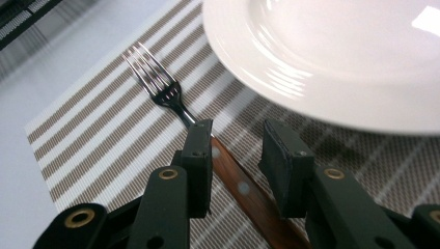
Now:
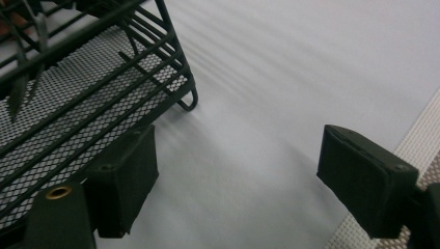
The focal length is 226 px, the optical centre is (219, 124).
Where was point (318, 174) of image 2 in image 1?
on the gripper
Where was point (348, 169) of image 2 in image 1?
on the gripper
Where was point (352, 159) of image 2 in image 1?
on the gripper
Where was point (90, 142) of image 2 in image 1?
on the gripper
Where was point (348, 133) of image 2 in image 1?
on the gripper
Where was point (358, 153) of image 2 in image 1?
on the gripper
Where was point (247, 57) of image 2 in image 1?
out of view
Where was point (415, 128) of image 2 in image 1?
out of view
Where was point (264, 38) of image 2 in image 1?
out of view
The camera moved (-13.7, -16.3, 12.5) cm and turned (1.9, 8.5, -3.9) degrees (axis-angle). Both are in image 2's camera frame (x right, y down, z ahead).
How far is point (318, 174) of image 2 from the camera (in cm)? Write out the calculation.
Same point in image 1: it moves with the camera, so can't triangulate
Estimated depth ≈ 10.8 cm
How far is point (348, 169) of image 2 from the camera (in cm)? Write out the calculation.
Same point in image 1: it moves with the camera, so can't triangulate
Estimated depth ≈ 7.5 cm
